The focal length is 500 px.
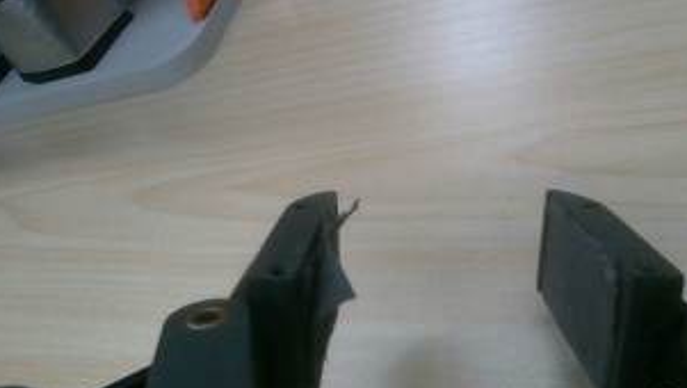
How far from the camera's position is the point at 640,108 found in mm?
136

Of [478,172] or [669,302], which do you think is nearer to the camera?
[669,302]

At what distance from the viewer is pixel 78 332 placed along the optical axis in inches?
6.68

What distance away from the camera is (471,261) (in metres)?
0.126

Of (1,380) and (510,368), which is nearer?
(510,368)

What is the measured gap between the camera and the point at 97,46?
0.269 metres

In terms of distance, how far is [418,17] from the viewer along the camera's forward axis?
212 millimetres

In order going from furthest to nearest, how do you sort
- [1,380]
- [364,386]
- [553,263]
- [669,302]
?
[1,380] → [364,386] → [553,263] → [669,302]

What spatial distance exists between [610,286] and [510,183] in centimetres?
7.4

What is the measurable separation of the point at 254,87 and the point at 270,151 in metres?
0.047

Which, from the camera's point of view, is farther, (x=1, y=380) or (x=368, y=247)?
(x=1, y=380)

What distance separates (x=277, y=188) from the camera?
17.7cm

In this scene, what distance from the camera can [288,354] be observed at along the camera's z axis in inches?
2.90

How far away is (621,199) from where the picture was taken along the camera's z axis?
121 mm

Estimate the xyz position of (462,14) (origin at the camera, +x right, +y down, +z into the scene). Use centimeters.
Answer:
(4.9, -7.4, 20.0)

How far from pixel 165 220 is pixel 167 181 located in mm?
22

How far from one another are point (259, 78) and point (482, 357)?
0.533 feet

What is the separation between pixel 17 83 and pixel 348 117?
0.727 ft

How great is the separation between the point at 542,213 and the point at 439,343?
4.5 centimetres

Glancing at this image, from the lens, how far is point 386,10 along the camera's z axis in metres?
0.226

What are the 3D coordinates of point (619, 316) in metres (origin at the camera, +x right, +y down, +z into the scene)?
(0.039, 0.017, 0.066)

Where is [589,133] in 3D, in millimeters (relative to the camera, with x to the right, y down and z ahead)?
(72, -18, 138)

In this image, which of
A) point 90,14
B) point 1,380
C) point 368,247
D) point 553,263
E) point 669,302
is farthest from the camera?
point 90,14
